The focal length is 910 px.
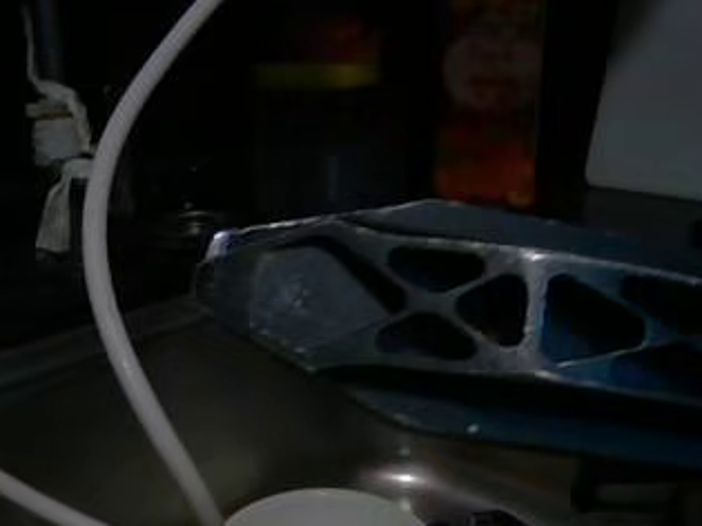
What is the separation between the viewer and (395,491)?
65.1 centimetres

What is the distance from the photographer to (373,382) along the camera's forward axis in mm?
109

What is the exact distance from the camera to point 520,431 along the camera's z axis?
10.7cm

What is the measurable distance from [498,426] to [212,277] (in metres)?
0.04

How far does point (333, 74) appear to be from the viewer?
26.54 inches

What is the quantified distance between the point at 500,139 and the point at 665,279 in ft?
2.10

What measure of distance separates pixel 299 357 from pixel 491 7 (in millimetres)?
645

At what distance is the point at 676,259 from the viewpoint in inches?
4.29

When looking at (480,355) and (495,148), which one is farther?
(495,148)

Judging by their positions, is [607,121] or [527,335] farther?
[607,121]

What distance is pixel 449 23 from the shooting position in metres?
0.71

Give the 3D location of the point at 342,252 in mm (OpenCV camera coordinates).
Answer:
(-1, -1, 109)

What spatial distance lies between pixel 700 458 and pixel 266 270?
0.06 m

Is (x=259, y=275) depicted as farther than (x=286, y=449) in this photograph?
No

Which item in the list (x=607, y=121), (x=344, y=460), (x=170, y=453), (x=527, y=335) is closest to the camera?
(x=527, y=335)

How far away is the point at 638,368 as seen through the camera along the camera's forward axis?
106 mm

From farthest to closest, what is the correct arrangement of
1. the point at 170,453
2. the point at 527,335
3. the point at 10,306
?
the point at 10,306
the point at 170,453
the point at 527,335

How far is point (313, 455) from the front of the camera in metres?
0.64

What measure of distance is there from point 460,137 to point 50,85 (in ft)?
1.07

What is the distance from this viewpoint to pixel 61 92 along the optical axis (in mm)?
526

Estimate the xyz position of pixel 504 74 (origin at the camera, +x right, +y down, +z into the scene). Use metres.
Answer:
(0.121, -0.146, 0.721)

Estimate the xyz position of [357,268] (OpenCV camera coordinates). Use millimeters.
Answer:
(1, 1, 109)
